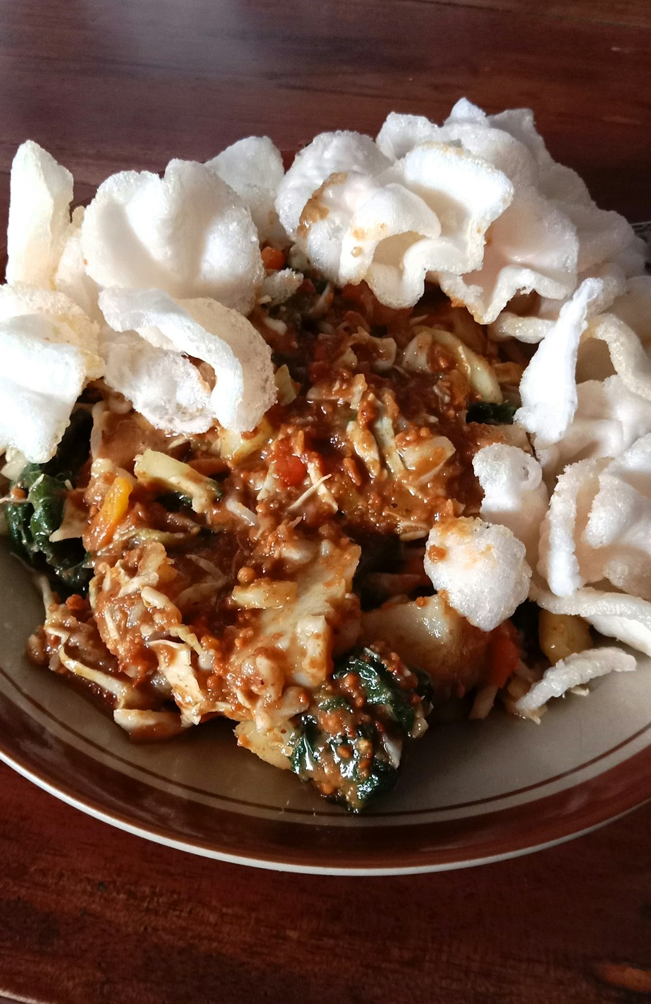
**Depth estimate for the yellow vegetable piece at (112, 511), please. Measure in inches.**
~12.6 inches

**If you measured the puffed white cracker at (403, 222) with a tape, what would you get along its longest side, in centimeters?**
~6.1 centimeters

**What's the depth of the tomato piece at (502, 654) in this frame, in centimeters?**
~31.4 centimeters

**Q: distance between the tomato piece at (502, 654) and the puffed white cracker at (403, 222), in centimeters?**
~12.2 centimeters

